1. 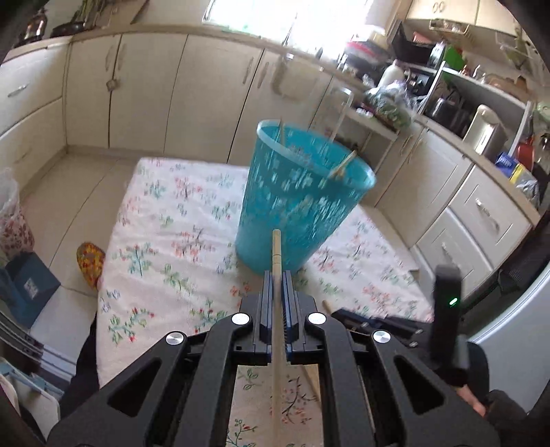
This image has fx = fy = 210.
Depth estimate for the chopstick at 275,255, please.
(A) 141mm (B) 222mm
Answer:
(A)
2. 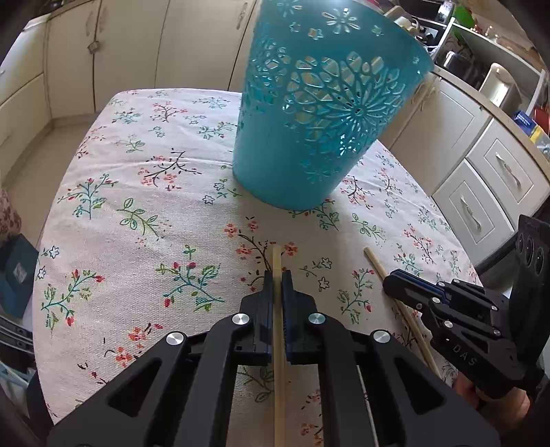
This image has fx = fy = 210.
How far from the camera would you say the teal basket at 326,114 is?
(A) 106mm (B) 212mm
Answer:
(A)
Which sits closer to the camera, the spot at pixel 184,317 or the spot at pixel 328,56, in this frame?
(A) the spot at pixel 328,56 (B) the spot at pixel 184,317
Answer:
(A)
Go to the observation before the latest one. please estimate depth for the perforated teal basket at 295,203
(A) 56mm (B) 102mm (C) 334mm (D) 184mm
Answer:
(D)
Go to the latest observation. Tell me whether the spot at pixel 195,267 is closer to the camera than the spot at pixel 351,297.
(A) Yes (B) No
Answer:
(A)
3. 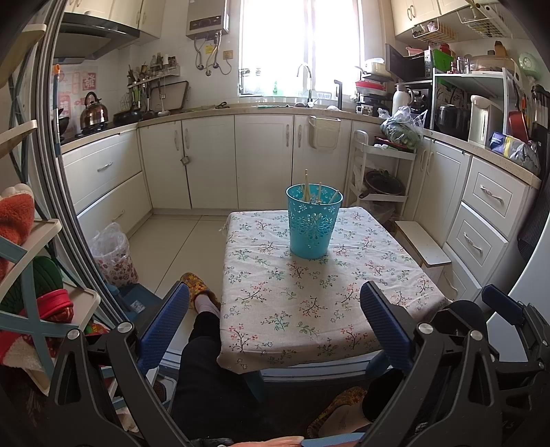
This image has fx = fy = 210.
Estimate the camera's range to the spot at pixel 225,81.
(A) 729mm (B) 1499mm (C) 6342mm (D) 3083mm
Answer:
(B)
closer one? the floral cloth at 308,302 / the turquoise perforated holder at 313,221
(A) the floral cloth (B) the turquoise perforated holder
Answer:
(A)
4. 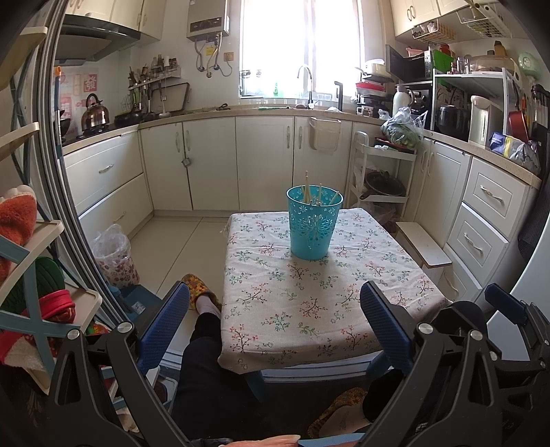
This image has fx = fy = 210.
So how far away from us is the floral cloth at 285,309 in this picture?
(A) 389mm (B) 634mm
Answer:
(A)
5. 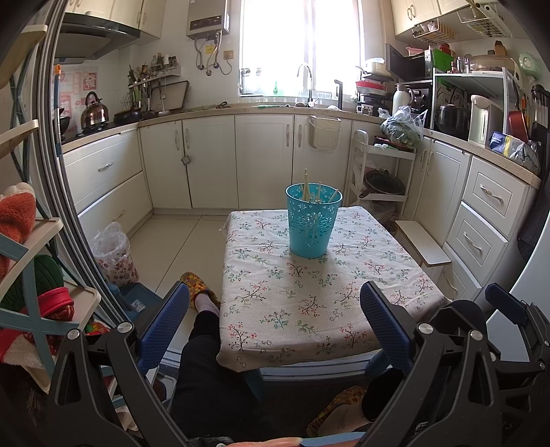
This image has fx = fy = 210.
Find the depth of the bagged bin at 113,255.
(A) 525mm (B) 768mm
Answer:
(B)
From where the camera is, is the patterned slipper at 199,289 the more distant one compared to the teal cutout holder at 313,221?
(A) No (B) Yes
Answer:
(B)
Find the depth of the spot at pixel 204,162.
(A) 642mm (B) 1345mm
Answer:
(B)
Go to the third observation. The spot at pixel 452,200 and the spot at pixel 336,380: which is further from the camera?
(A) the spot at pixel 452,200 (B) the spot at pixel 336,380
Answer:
(A)
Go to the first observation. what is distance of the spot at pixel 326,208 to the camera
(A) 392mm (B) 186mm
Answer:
(B)
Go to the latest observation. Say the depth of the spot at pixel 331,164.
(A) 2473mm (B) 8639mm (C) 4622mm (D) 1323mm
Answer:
(D)
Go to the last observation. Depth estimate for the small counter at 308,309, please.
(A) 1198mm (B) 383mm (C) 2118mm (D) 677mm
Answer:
(B)
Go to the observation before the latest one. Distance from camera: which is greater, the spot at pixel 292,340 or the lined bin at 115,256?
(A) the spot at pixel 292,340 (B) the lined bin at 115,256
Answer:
(B)
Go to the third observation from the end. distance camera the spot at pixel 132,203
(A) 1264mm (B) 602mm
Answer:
(A)
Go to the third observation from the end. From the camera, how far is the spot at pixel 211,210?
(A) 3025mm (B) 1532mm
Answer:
(B)
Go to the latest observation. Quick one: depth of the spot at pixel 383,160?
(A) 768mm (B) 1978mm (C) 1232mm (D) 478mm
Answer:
(C)
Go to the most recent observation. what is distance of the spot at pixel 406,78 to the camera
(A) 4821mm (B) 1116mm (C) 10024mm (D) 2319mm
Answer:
(B)
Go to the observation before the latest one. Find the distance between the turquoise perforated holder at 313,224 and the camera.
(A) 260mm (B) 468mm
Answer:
(B)
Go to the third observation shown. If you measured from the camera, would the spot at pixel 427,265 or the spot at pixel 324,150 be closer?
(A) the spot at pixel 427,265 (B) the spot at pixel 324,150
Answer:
(A)
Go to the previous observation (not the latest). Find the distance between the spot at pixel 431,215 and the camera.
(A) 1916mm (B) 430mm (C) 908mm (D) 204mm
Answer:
(C)
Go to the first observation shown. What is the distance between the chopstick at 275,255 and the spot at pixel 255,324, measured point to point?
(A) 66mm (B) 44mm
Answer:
(A)
